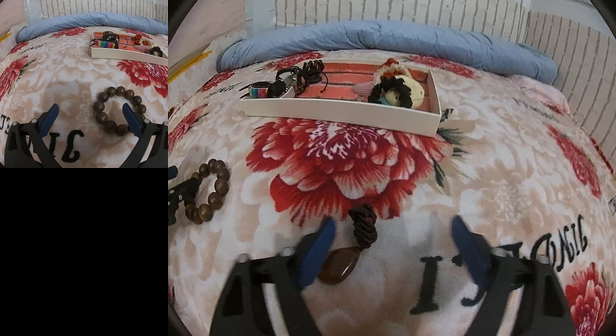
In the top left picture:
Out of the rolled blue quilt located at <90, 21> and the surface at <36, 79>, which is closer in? the surface at <36, 79>
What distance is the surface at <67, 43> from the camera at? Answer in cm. 31.8 cm
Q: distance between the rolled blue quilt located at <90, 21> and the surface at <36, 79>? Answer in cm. 66.8 cm
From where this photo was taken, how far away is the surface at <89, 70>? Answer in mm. 190 mm
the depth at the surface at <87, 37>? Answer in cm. 36.8 cm
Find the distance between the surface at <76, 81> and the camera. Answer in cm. 17.1 cm
